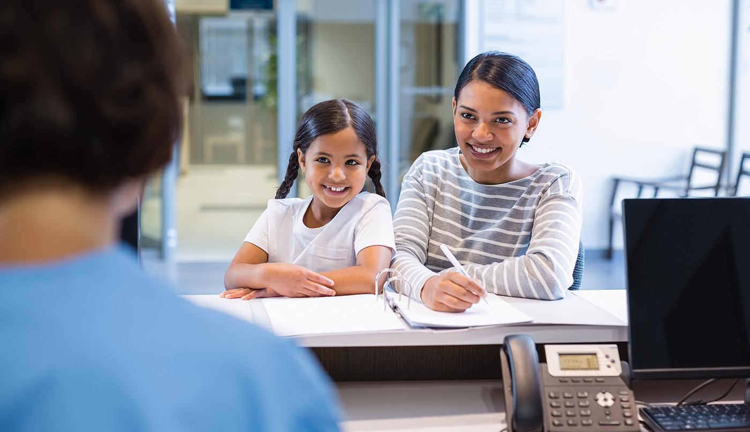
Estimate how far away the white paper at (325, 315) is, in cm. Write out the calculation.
Edge pixels: (268, 317), (395, 313)
Actual size: about 24.4 cm
Size in pixels = sqrt((395 - 268)^2 + (317 - 313)^2) = 127 px
Focal length: about 740 px
Distance = focal length * actual size / size in pixels = 740 * 24.4 / 127 = 142.2 cm
